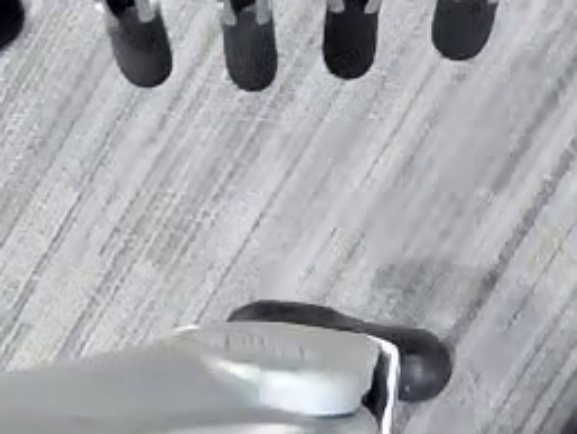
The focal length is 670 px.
Input: What's the 3D distance the point at [256, 291] to the point at [213, 88]?
Options: 85cm | 40cm | 19cm | 180cm
Output: 19cm
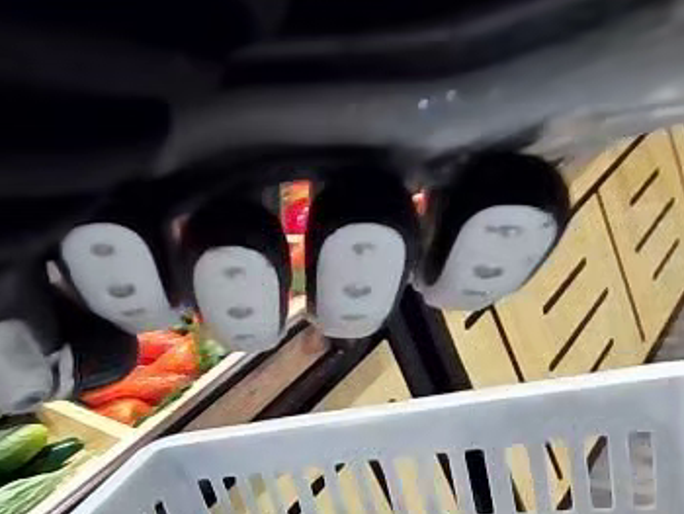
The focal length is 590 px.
Input: What's the 3D distance the point at [493, 57] to the point at [149, 298]?
Options: 12cm | 5cm | 4cm | 8cm
Output: 5cm
